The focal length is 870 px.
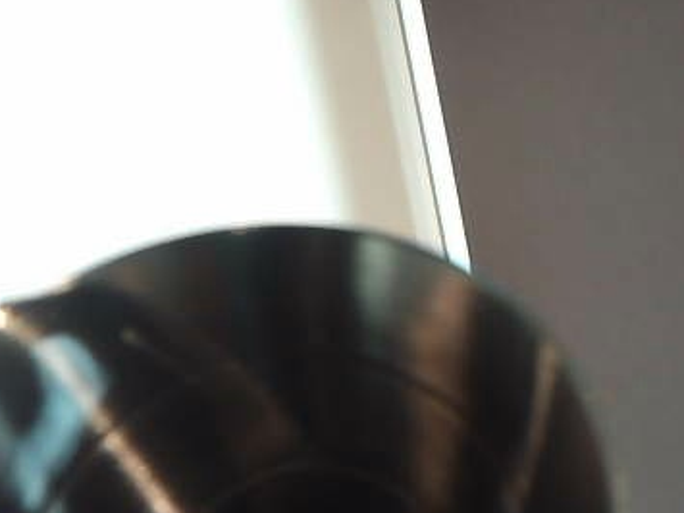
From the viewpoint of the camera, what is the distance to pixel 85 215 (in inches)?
13.91

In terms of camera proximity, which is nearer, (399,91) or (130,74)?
(130,74)

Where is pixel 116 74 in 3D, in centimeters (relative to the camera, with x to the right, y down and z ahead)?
(-9.3, -7.5, 37.6)

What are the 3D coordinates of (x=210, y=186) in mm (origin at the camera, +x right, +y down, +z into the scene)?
(-60, -32, 411)

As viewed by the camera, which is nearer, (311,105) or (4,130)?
(4,130)

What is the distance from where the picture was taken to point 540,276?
1.696 feet

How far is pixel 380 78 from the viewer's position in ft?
1.765

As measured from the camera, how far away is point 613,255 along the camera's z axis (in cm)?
48.5

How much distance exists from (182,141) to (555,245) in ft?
0.747

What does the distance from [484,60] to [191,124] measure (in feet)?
0.642

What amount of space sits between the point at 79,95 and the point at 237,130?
0.089 meters

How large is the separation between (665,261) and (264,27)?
0.246m

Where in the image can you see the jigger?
(249,512)

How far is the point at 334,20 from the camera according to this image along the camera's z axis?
508 millimetres

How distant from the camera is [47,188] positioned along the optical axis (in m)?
0.342

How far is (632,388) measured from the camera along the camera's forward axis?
19.31 inches

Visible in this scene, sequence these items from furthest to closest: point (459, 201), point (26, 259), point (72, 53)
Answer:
point (459, 201) → point (72, 53) → point (26, 259)

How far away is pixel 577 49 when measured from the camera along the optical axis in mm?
480
